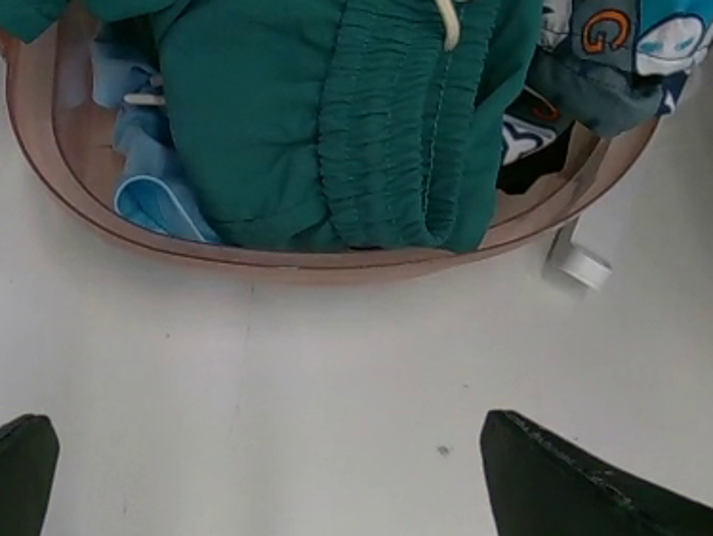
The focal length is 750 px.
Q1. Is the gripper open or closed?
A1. The gripper is open.

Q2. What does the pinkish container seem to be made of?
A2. It seems to be made of plastic.

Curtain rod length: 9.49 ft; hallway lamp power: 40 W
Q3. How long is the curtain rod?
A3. The curtain rod is 9.49 ft long.

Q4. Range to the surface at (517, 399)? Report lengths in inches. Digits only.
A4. 17.0

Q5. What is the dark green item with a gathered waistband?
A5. A piece of clothing, likely shorts

